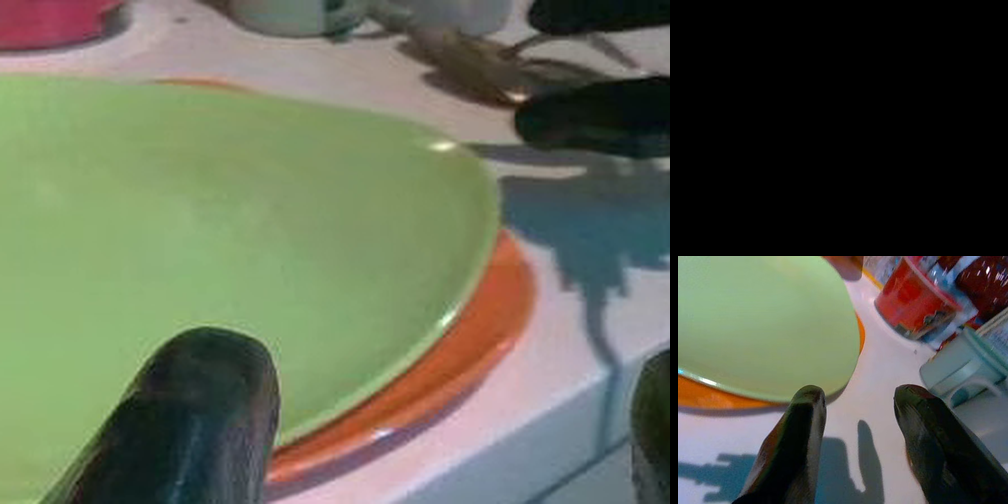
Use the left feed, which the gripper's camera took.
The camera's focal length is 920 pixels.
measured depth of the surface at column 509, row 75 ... 16.8 inches
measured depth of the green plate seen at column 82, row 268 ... 11.4 inches
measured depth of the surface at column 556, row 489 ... 11.4 inches
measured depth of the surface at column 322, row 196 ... 12.8 inches
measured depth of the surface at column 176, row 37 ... 19.8 inches
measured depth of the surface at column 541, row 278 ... 11.8 inches
